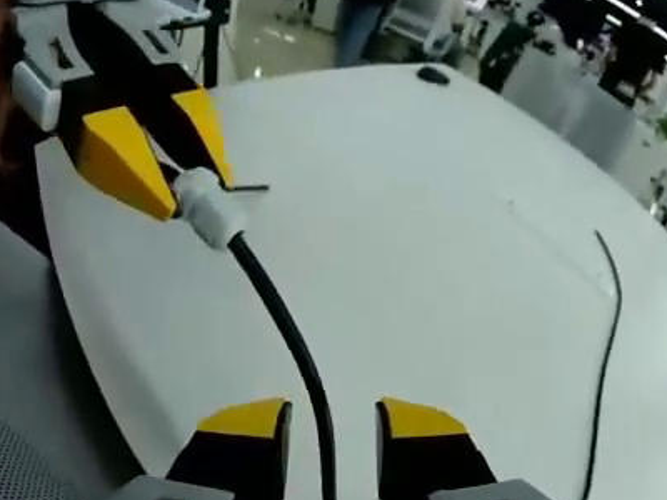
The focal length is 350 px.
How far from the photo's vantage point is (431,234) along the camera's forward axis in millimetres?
439

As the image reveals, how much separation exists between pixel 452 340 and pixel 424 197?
8.93 inches

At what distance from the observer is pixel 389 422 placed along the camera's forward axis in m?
0.090

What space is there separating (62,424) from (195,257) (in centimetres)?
21.0

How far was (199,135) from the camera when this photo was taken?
0.433 ft

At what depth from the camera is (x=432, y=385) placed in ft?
0.980

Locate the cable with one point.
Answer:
(295, 350)

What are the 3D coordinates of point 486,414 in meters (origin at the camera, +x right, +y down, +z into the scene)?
(0.144, 0.156, 0.286)

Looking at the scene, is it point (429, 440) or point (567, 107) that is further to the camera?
point (567, 107)

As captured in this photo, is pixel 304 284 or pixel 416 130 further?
pixel 416 130

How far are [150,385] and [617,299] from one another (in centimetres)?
65.2

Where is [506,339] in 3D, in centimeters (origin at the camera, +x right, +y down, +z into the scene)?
(19.1, 10.1, 35.0)

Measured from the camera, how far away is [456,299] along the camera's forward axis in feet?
1.227

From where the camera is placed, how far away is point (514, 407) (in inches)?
11.57

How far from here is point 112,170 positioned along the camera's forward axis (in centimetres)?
10.4

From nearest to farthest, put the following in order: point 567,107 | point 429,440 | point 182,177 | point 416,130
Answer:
point 429,440 → point 182,177 → point 416,130 → point 567,107

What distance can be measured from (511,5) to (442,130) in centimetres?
536.7

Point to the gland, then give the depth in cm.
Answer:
[200,205], 11.6 cm

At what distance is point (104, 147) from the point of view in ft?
0.326
